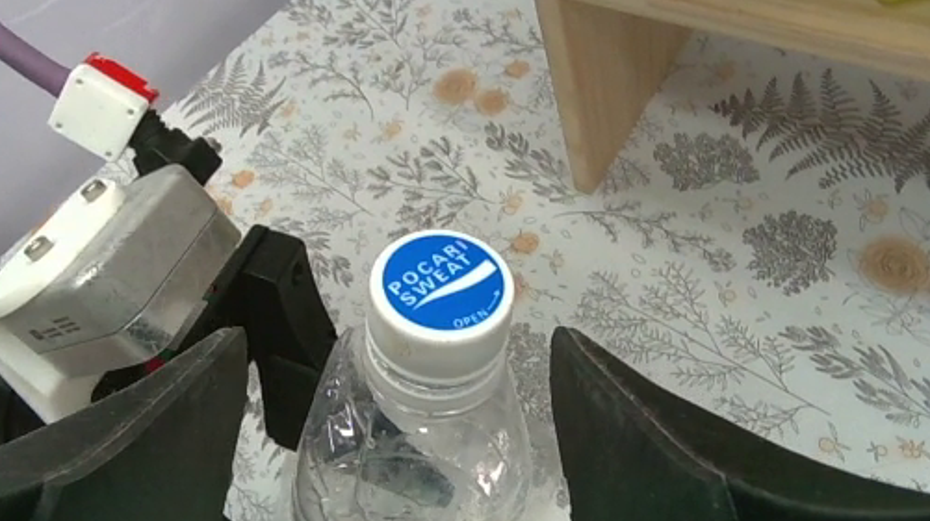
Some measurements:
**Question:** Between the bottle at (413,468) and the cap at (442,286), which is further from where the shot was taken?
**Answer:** The bottle

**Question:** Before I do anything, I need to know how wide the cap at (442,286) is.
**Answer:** 1 inch

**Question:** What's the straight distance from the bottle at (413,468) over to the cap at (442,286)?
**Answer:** 2 inches

